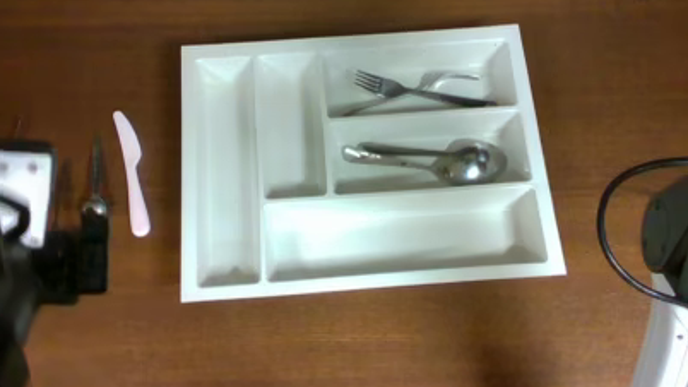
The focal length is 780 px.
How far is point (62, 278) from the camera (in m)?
0.608
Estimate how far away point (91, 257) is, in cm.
62.8
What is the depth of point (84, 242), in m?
0.628
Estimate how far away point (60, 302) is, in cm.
61.5
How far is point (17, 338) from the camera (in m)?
0.480
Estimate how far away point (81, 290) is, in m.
0.637
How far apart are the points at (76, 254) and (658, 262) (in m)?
0.446
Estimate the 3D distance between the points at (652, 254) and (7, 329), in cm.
47.0
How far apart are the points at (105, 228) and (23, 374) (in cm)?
16.6
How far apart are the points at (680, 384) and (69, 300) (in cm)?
49.1
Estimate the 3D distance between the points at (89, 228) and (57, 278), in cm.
4.6
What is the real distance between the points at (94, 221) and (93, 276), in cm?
4.6
